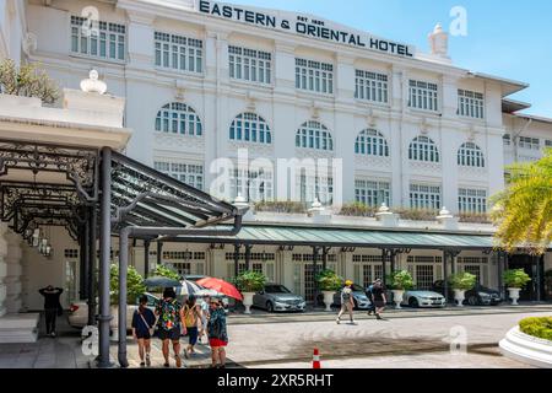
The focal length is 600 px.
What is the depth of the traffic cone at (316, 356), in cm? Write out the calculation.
Edges: (315, 347), (316, 368)
True size: about 32.5 cm
Size in the image = sqrt((316 - 315)^2 + (368 - 347)^2) = 21 px
Depth = focal length * true size / size in the image = 600 * 32.5 / 21 = 928.6 cm
